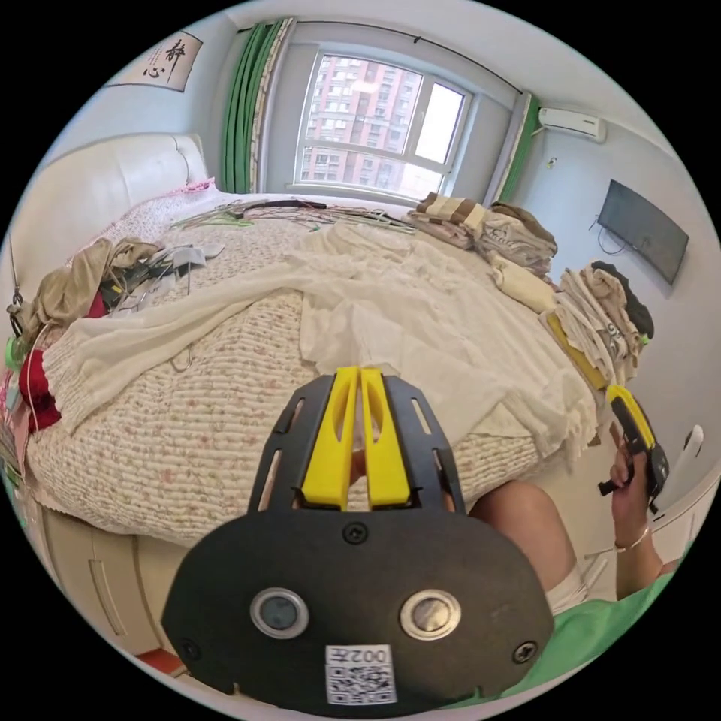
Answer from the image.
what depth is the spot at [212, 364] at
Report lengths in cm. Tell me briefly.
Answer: Seen from the camera, the spot at [212, 364] lies at a depth of 20.1 cm.
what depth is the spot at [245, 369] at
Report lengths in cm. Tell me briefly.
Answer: Seen from the camera, the spot at [245, 369] lies at a depth of 21.2 cm.
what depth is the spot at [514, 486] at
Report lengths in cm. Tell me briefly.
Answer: Seen from the camera, the spot at [514, 486] lies at a depth of 24.2 cm.
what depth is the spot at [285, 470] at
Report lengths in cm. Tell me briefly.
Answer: Seen from the camera, the spot at [285, 470] lies at a depth of 6.6 cm.
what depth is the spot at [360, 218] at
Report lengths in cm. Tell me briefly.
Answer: Seen from the camera, the spot at [360, 218] lies at a depth of 77.3 cm.
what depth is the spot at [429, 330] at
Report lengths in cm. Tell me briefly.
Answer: Seen from the camera, the spot at [429, 330] lies at a depth of 31.6 cm.
